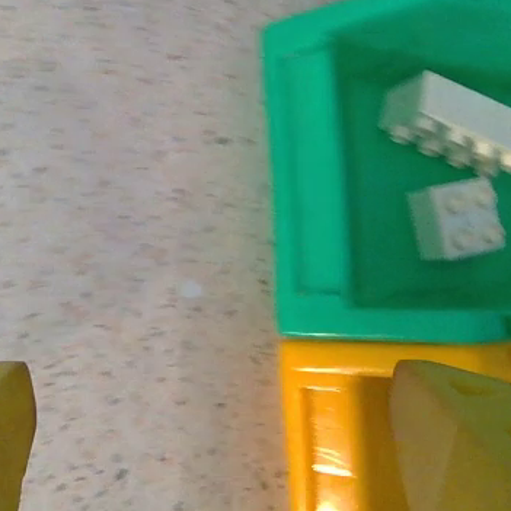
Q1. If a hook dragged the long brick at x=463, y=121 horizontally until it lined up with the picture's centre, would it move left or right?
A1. left

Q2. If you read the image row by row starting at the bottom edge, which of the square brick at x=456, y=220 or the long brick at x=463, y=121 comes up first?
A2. the square brick

